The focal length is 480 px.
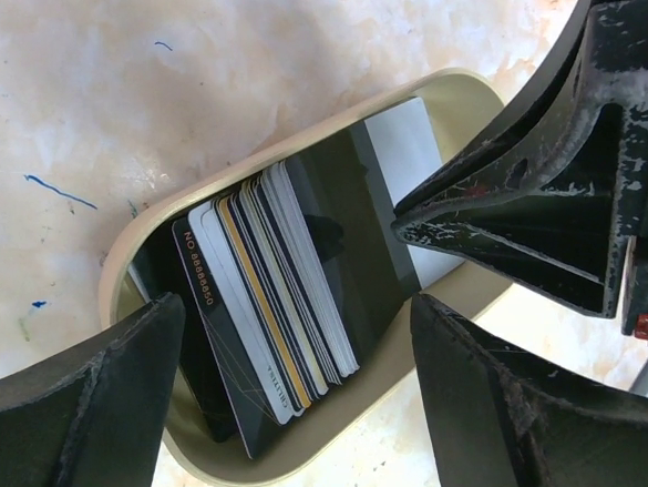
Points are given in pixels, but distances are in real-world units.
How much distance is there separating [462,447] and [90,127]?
0.153 metres

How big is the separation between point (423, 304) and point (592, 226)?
53mm

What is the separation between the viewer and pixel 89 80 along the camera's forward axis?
0.163 metres

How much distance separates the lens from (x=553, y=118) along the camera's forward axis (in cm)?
11.0

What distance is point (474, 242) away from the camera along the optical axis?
0.564ft

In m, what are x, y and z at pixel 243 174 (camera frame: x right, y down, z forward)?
(-0.026, -0.022, 0.151)

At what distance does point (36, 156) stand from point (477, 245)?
156 millimetres

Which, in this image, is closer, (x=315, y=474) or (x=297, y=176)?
(x=297, y=176)

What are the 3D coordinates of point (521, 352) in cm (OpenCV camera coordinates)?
(4.1, 2.3, 10.2)

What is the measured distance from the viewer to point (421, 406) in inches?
10.05

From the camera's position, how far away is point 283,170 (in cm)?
16.6

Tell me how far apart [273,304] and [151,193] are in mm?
62

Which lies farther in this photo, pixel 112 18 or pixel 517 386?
pixel 112 18

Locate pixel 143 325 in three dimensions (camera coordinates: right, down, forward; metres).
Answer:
(-0.043, 0.020, 0.111)

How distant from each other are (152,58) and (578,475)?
17.7 cm

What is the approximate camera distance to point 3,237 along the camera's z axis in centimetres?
15.1

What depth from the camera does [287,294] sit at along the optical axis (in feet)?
0.571

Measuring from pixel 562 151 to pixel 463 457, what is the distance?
68 mm

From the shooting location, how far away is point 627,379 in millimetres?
365

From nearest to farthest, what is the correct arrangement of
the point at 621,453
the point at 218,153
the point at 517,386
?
the point at 621,453 → the point at 517,386 → the point at 218,153

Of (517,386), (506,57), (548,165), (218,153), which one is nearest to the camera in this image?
(517,386)

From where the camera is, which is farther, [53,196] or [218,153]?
[218,153]

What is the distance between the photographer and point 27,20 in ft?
0.498
